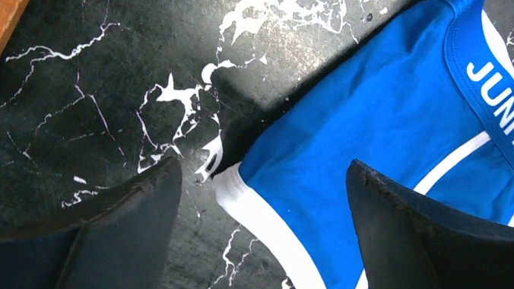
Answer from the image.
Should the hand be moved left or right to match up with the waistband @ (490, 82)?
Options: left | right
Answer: right
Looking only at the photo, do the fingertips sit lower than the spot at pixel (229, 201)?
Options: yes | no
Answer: no
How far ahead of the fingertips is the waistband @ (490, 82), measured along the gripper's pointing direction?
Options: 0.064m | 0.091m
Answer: 0.064m
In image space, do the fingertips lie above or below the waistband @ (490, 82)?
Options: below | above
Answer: below
